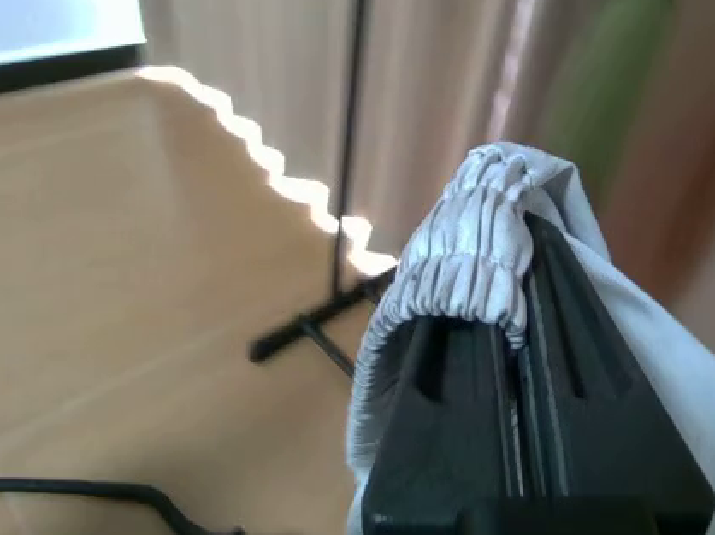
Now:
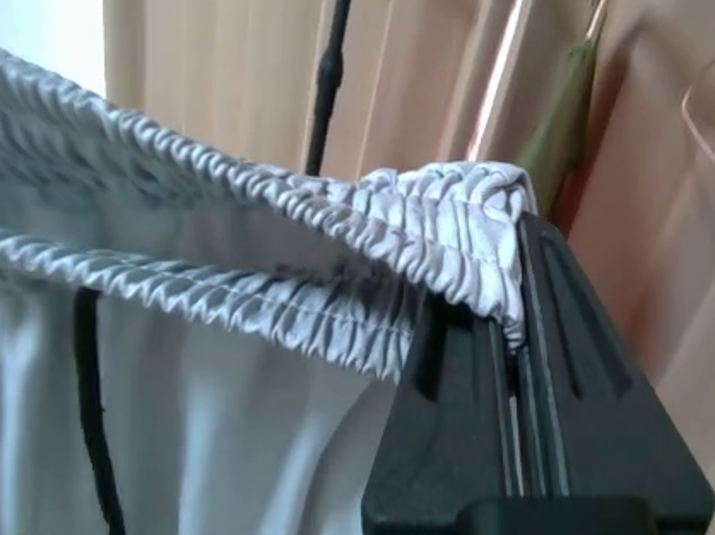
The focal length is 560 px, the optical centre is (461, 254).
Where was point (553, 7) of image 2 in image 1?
out of view
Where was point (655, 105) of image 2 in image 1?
out of view
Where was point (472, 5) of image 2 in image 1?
out of view
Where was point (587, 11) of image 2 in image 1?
out of view
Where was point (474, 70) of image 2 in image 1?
out of view
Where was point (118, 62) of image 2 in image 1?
out of view
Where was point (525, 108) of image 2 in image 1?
out of view
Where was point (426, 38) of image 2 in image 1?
out of view
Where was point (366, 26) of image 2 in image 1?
out of view
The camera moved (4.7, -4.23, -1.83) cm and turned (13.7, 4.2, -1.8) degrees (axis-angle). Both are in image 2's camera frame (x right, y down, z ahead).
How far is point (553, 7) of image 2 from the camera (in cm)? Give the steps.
Same point in image 1: out of view, so can't triangulate
Depth by eye ≈ 68.3 cm
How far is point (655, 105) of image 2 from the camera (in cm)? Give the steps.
Same point in image 1: out of view, so can't triangulate
Depth by eye ≈ 64.8 cm
